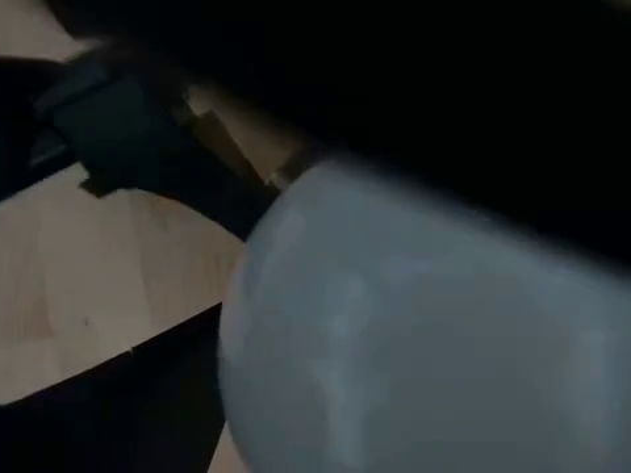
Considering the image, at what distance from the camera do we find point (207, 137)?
0.374ft

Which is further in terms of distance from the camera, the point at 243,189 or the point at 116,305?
the point at 116,305

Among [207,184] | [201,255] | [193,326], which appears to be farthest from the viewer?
[201,255]

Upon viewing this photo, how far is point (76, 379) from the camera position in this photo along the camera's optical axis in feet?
0.224

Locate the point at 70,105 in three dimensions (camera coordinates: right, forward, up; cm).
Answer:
(-5.5, 10.1, 2.9)

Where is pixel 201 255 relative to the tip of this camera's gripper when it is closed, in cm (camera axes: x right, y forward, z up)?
(-6.9, 8.7, 1.0)

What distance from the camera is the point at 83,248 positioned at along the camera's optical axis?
19.5 cm

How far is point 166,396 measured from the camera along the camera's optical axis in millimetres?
72

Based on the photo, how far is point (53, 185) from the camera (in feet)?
0.637

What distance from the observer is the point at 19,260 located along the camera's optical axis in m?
0.196

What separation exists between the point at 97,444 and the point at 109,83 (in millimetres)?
77

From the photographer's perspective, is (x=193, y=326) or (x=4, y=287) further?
(x=4, y=287)

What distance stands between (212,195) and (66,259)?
112 millimetres

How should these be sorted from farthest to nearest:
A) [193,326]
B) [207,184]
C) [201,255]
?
[201,255]
[207,184]
[193,326]

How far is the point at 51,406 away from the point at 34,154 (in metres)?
0.064

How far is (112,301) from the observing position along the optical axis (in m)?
0.196

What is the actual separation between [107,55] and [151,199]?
0.098 m

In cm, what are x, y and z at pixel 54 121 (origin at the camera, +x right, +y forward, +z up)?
(-5.8, 10.1, 2.6)

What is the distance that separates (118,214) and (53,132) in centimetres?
9.8

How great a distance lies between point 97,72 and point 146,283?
115 mm

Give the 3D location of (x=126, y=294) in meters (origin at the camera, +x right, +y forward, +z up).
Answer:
(-0.083, 0.196, -0.026)

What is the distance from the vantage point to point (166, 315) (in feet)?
0.644

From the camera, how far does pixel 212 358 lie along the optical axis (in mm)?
86

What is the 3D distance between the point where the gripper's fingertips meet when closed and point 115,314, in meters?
0.140

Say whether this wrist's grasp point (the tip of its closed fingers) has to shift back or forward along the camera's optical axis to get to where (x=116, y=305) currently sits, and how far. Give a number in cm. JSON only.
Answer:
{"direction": "forward", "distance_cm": 8.9}

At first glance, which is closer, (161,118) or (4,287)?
(161,118)
